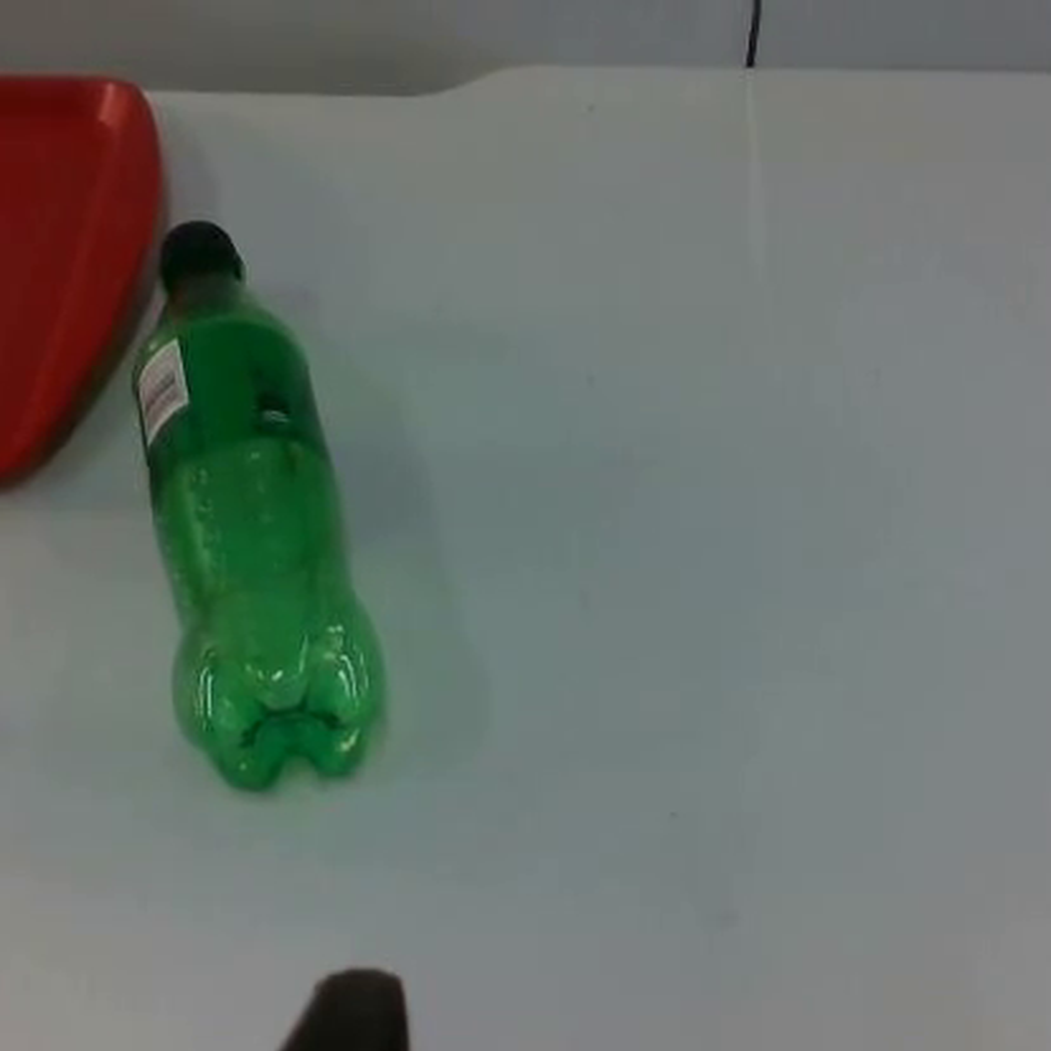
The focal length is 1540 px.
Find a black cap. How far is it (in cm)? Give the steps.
Position in the image: (199, 247)
Opposite edges: (160, 259), (233, 248)
Apparent size = sqrt((233 - 160)**2 + (259 - 248)**2) = 74 px
True size ~ 2.7 cm
Depth = focal length * true size / apparent size = 1540 * 2.7 / 74 = 56.2 cm
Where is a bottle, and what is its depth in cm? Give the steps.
Position in the image: (277, 666)
Opposite edges: (154, 517), (337, 486)
Apparent size = sqrt((337 - 154)**2 + (517 - 486)**2) = 186 px
True size ~ 5.9 cm
Depth = focal length * true size / apparent size = 1540 * 5.9 / 186 = 48.8 cm
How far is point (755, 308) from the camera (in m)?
0.62
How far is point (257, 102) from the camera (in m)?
0.72
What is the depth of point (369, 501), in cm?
55.5
